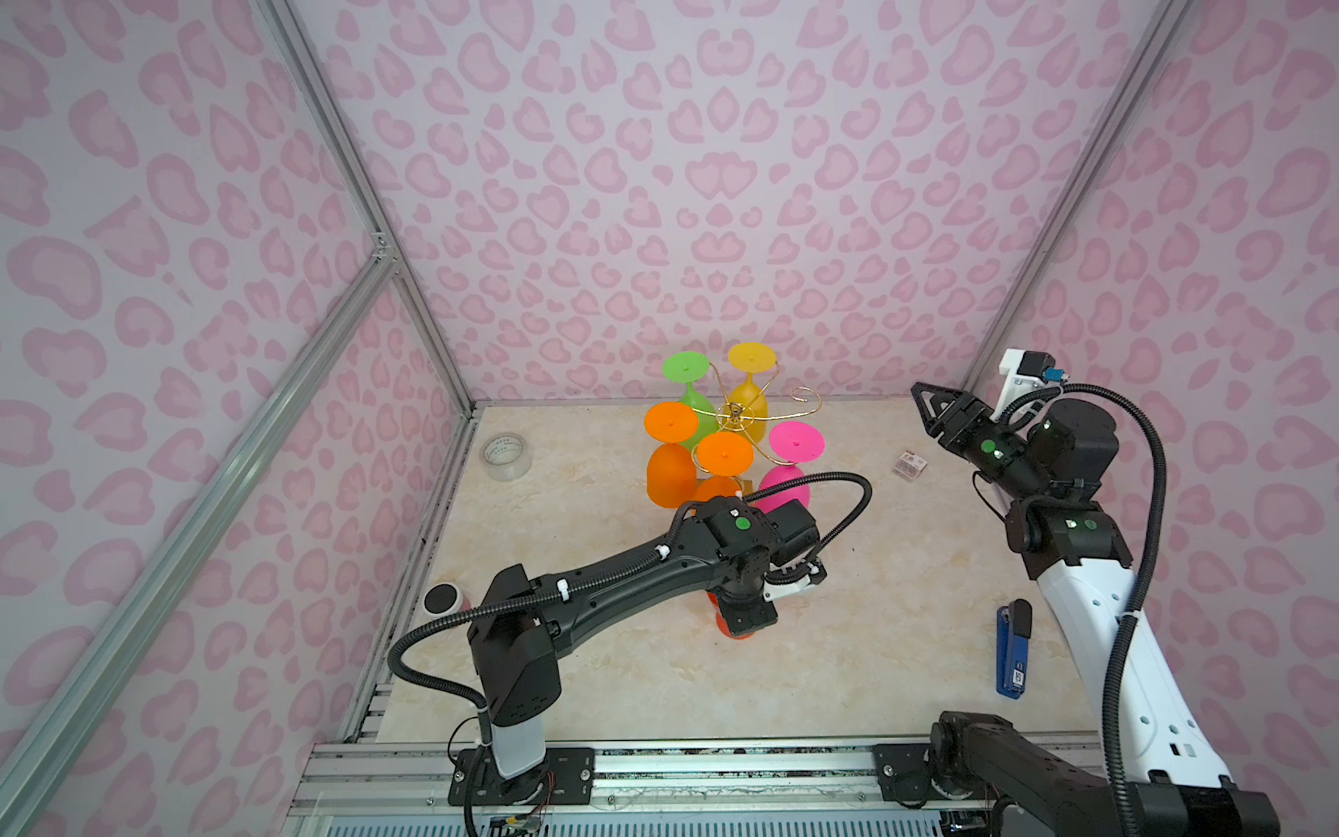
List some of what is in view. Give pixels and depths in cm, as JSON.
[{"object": "yellow wine glass", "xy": [747, 417], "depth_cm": 76.6}, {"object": "clear tape roll", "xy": [505, 457], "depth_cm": 112.5}, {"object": "blue black stapler", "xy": [1012, 653], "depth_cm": 82.9}, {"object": "green wine glass", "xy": [689, 367], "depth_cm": 82.3}]
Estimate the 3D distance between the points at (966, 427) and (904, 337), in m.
0.596
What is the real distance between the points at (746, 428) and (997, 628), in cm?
57.1
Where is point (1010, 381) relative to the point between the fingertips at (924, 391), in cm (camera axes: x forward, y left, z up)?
-9.2, -5.8, 0.3
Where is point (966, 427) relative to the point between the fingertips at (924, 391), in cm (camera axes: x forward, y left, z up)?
-9.7, -0.5, -5.2
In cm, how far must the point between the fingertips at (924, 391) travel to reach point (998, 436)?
12.4
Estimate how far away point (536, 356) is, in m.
1.165
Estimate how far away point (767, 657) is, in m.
0.856
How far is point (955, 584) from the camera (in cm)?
93.7
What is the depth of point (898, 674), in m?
0.844
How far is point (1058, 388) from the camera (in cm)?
57.5
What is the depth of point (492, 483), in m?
1.092
